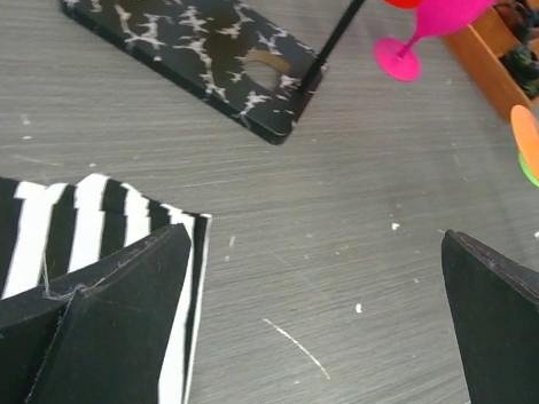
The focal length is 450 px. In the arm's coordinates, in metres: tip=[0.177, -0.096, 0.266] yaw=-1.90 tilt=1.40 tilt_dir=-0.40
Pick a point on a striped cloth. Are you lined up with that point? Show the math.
Striped cloth: pixel (24, 234)
Spot straight below the gripper: (190, 347)
Gap right in the picture ≈ -0.134 m
Gap up in the picture ≈ 0.070 m
Picture right, in the arm's axes = (cos(yaw), sin(yaw)) = (cos(-1.90), sin(-1.90)) = (-0.323, -0.946)
Picture up, in the arm's axes = (-sin(yaw), cos(yaw)) = (0.946, -0.323)
Move = gap right × picture right + gap up × picture up = -0.134 × (-0.323, -0.946) + 0.070 × (0.946, -0.323) = (0.110, 0.104) m
New position = tip + move = (0.177, -0.096) + (0.110, 0.104) = (0.287, 0.008) m
Distance to move = √(0.110² + 0.104²) = 0.151 m
Lined up (within 0.02 m)? 0.151 ≥ 0.02, so no
